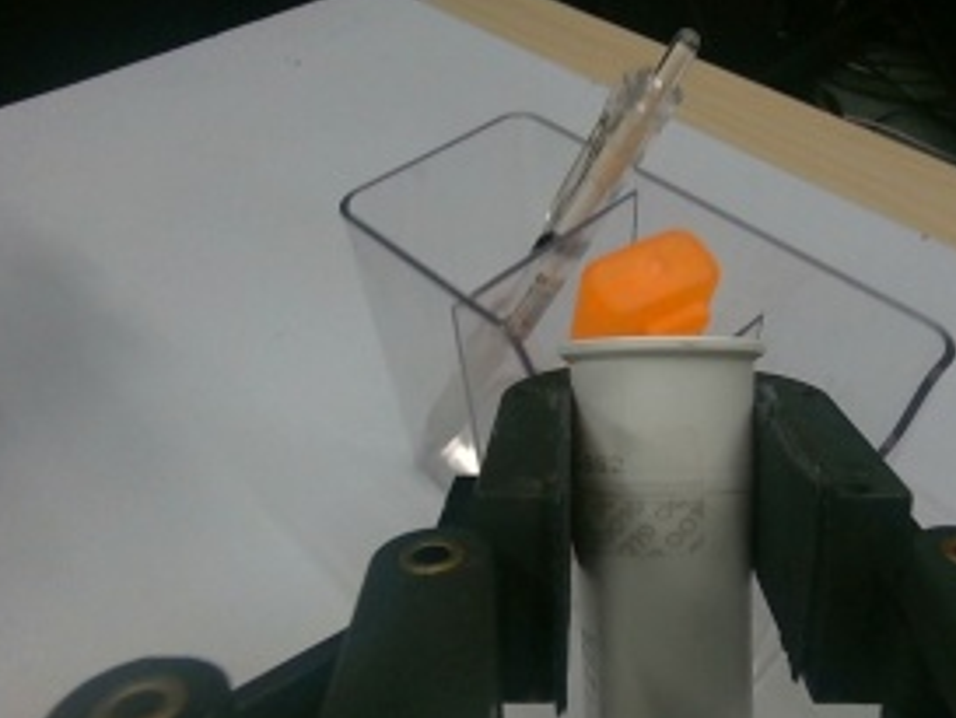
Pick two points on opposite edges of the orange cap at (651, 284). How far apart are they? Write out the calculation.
True size ≈ 2.5 cm
Opposite edges: (581, 287), (714, 282)
Size in the image = √((714 − 581)² + (287 − 282)²) = 133 px
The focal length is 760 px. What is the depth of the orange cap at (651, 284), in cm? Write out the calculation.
Distance = focal length × true size ÷ size in the image = 760 × 2.5 ÷ 133 = 14.3 cm
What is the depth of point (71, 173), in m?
0.360
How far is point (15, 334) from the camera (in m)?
0.290
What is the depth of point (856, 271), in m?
0.319
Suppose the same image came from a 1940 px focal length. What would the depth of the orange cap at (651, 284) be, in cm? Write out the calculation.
Distance = focal length × true size ÷ size in the image = 1940 × 2.5 ÷ 133 = 36.5 cm
